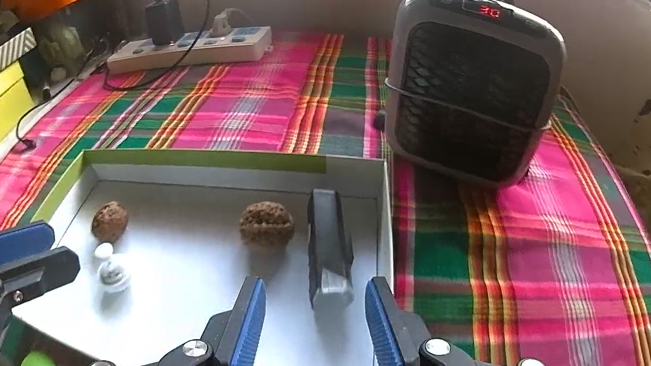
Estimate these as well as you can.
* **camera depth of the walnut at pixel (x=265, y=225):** 7 inches.
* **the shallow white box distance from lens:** 9 inches.
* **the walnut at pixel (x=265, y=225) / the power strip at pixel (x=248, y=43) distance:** 12 inches.
